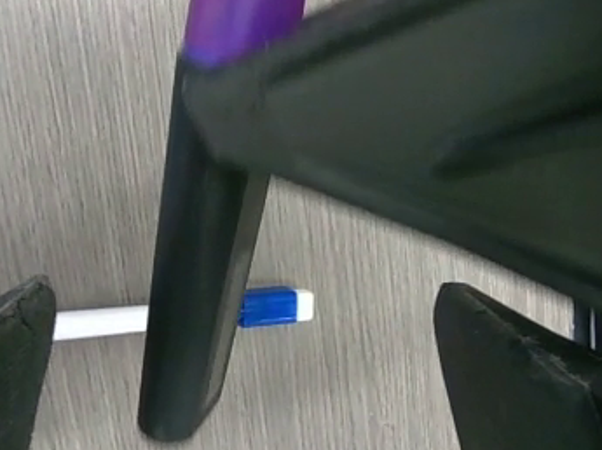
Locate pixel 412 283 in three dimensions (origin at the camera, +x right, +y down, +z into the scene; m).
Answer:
(0.050, 0.026, 0.310)

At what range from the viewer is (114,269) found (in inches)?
9.74

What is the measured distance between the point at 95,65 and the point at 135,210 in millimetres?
53

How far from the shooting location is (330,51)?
0.298ft

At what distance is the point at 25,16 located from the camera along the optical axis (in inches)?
8.79

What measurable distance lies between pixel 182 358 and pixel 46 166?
0.14 metres

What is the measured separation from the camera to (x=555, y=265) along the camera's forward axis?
99 millimetres

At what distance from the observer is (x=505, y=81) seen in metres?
0.09

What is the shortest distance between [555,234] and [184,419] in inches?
2.90

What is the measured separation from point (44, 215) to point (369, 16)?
17.7 centimetres

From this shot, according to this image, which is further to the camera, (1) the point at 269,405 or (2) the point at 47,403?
(1) the point at 269,405

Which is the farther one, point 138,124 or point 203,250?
point 138,124

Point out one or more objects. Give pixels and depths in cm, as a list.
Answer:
- blue-white pen (274, 306): 26.8 cm

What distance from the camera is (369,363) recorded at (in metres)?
0.30

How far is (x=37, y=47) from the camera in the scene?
0.23 meters

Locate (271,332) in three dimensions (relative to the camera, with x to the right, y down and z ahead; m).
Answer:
(-0.012, 0.044, 0.280)

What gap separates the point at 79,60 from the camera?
0.23 meters

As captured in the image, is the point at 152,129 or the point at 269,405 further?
the point at 269,405
